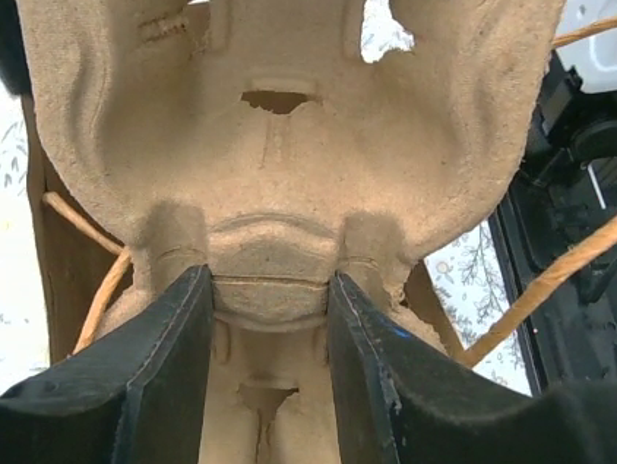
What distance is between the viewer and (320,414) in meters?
0.178

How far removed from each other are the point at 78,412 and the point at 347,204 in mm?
98

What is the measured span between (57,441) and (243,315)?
100 mm

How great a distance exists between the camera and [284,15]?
0.471 ft

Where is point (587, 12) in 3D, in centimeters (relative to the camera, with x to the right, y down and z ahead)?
(16.1, -12.7, 33.4)

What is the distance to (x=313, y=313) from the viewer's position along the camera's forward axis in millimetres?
146

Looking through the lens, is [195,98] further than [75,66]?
Yes

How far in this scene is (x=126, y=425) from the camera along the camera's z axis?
0.209ft

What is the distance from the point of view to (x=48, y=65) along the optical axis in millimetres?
113

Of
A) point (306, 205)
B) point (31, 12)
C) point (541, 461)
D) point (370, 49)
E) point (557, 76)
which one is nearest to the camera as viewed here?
point (541, 461)

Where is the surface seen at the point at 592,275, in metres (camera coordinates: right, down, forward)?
(0.222, 0.034, 0.461)

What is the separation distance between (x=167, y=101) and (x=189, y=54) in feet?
0.049

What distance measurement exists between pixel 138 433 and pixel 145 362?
0.056ft

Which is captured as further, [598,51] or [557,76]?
[557,76]

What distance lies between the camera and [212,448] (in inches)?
6.83

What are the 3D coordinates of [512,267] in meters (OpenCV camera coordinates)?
(0.163, 0.028, 0.470)

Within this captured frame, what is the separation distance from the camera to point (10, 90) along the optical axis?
0.135 metres

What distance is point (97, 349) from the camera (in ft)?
0.296

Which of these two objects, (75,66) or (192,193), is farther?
(192,193)

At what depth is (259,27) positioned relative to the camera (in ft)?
0.477

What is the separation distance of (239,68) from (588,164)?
0.410 m

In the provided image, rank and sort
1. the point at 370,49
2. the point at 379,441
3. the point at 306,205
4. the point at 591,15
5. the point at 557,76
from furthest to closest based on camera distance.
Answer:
the point at 370,49 > the point at 557,76 > the point at 591,15 > the point at 306,205 > the point at 379,441

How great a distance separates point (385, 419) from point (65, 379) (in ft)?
0.140
